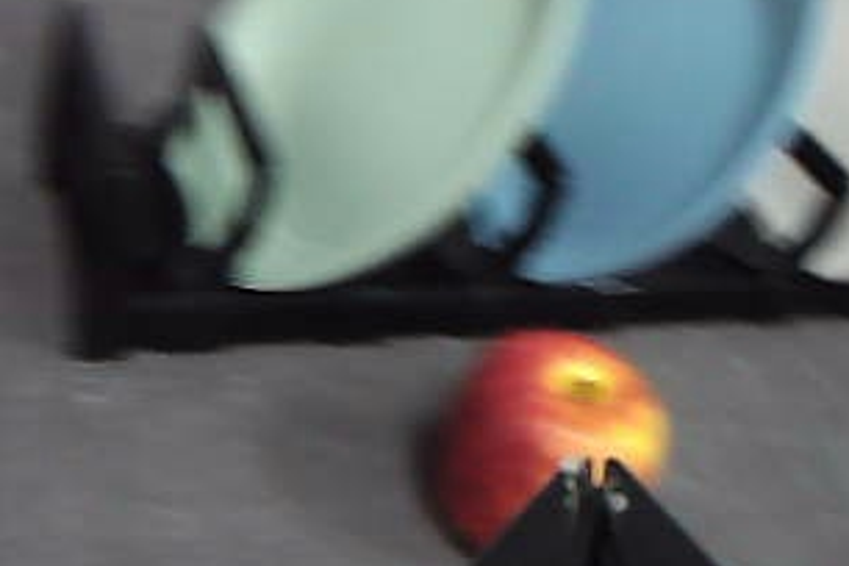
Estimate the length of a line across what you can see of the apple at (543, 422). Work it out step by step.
Physical span ≈ 7.7 cm
Endpoints: (434, 464), (646, 383)
Span in the image = √((646 − 434)² + (464 − 383)²) = 227 px
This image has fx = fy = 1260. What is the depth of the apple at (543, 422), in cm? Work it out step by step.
Depth = focal length × physical span ÷ span in the image = 1260 × 7.7 ÷ 227 = 42.7 cm
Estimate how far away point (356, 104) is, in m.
0.50
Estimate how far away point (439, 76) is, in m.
0.48
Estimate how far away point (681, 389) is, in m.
0.54
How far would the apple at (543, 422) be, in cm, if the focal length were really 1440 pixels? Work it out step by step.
Depth = focal length × physical span ÷ span in the image = 1440 × 7.7 ÷ 227 = 48.8 cm
